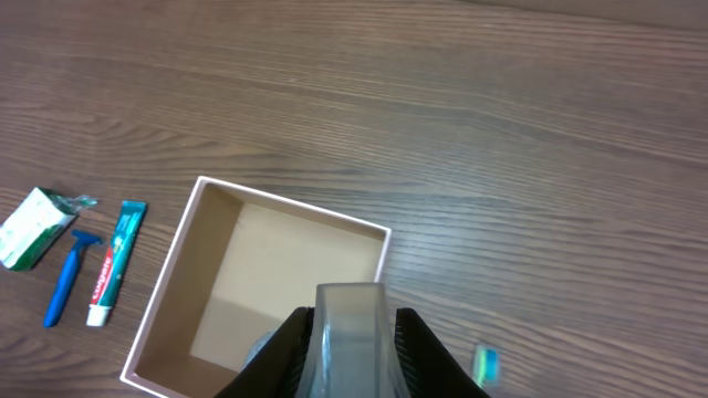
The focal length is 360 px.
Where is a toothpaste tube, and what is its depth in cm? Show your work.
Pixel: (134, 209)
Opposite edges: (95, 325), (135, 201)
Span in pixels = √((135 − 95)² + (325 − 201)²) = 130 px
Physical span ≈ 14.7 cm
Distance from the camera = focal length × physical span / span in pixels = 360 × 14.7 / 130 = 40.7 cm
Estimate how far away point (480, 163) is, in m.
0.412
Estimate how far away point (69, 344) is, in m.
0.415
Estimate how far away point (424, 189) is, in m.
0.413
